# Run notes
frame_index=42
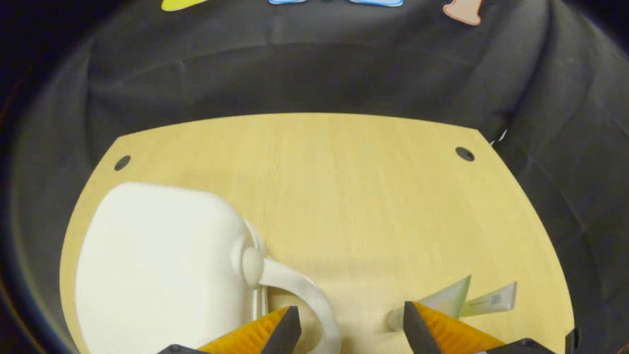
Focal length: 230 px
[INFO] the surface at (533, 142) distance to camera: 53 centimetres
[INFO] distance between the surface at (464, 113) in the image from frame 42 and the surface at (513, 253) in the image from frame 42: 65 centimetres
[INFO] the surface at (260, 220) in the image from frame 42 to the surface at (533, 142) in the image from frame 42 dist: 93 centimetres
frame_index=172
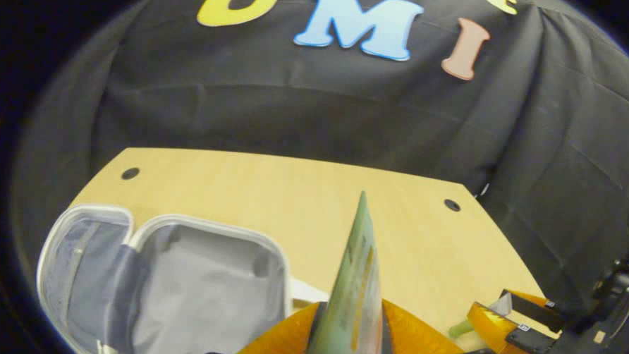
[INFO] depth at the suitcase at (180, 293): 23 centimetres
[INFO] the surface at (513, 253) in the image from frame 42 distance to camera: 28 centimetres
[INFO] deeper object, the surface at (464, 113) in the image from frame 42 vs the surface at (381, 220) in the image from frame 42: the surface at (464, 113) in the image from frame 42
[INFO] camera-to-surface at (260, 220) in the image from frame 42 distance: 32 centimetres
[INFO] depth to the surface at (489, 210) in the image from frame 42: 35 centimetres
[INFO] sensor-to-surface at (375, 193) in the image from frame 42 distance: 36 centimetres
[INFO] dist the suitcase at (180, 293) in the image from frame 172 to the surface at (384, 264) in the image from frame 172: 32 centimetres
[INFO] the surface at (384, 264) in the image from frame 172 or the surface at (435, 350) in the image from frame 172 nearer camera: the surface at (435, 350) in the image from frame 172
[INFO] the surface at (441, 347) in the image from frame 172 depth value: 5 centimetres
